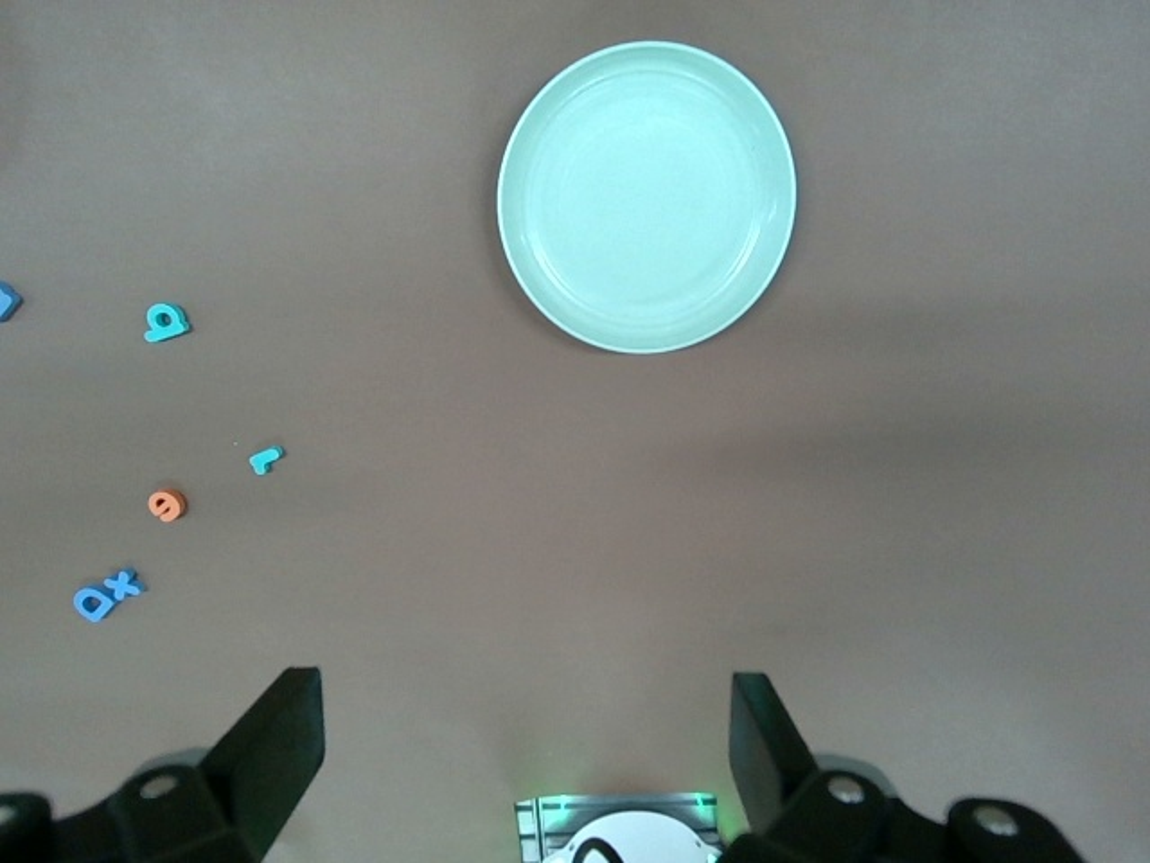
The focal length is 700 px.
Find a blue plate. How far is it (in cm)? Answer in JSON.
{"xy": [649, 169], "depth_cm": 47.2}
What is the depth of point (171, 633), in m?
0.615
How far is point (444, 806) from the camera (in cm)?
68.1
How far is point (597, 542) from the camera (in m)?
0.576
